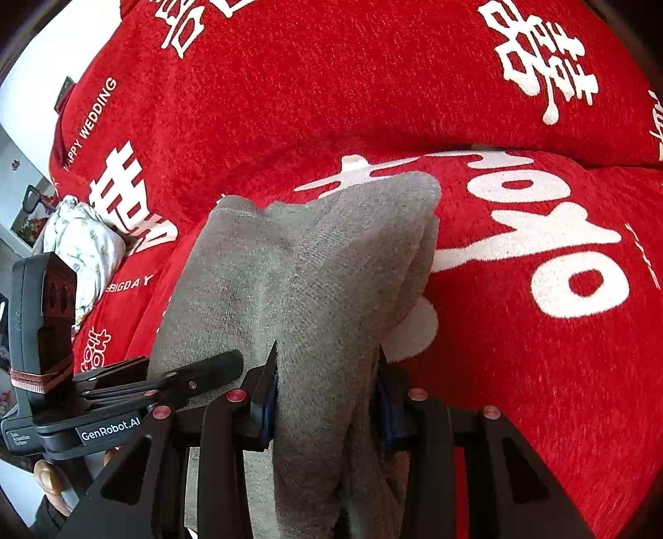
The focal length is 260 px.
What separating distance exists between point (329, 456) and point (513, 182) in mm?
303

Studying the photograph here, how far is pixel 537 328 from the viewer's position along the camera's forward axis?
0.128 m

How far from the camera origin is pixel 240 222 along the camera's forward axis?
0.214 metres

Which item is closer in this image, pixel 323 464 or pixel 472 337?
pixel 323 464

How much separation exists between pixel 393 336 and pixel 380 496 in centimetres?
11.1

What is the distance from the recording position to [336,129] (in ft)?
0.886

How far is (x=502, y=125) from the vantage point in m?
0.207

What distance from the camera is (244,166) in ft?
1.140

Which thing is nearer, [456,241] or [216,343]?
[216,343]

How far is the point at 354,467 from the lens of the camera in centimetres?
7.7

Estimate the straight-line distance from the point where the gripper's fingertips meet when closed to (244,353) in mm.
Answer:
52

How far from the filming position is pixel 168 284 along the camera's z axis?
0.362 m

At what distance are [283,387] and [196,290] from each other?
12.1cm

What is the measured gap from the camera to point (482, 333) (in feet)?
0.477

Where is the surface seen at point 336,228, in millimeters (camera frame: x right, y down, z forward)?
(6, -27, 124)

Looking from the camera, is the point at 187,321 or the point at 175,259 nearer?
the point at 187,321

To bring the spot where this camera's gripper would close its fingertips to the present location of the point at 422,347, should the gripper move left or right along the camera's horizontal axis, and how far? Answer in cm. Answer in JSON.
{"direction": "right", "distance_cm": 6.3}

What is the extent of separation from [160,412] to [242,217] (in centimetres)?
18.7

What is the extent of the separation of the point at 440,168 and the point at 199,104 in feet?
1.151

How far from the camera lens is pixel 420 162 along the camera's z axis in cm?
28.9

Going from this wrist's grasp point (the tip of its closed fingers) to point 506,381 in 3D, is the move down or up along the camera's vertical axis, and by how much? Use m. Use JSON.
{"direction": "down", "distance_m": 0.025}

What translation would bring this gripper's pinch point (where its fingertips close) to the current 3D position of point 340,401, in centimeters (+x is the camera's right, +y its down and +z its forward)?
(0.4, 0.3, -5.0)

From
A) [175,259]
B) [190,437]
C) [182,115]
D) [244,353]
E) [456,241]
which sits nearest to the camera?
[190,437]

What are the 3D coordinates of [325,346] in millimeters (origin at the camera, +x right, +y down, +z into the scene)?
(0, 22, 88)

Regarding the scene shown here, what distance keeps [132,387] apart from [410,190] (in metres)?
0.177

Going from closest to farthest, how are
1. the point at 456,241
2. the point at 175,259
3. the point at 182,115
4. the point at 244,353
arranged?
1. the point at 244,353
2. the point at 456,241
3. the point at 182,115
4. the point at 175,259

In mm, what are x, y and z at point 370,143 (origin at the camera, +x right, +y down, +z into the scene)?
(59, -182, 293)
